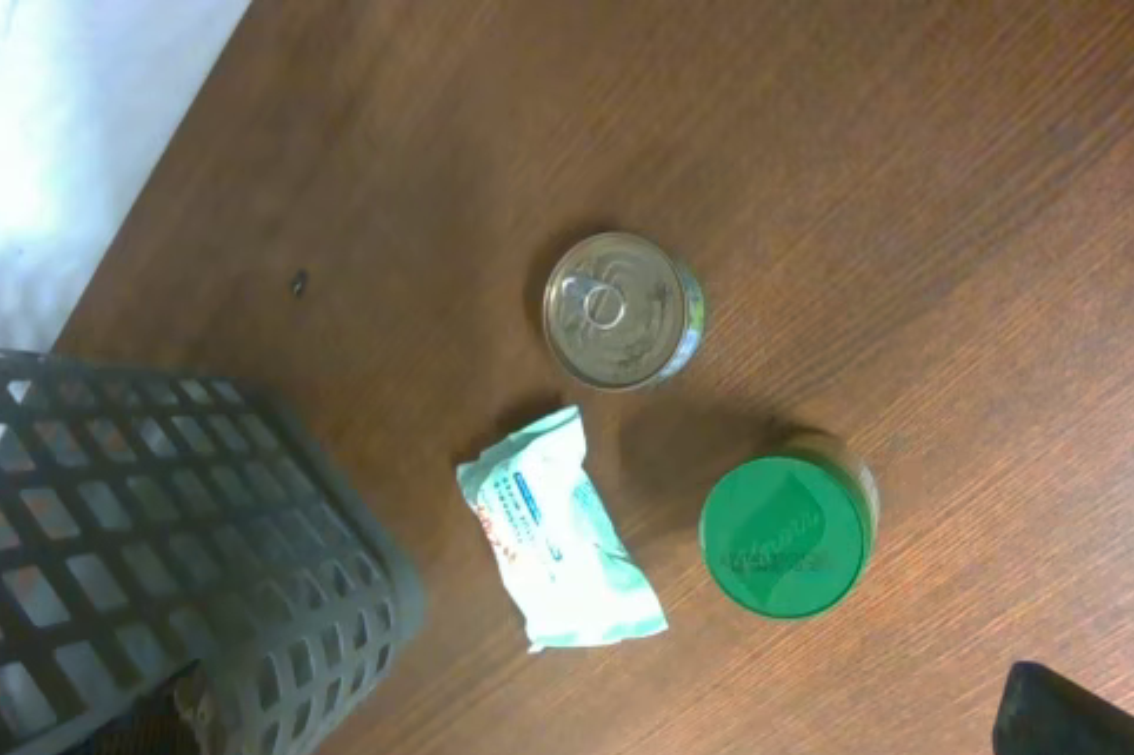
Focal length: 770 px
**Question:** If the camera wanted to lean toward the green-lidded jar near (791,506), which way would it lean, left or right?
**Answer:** right

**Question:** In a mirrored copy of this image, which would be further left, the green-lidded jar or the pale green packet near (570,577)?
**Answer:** the green-lidded jar

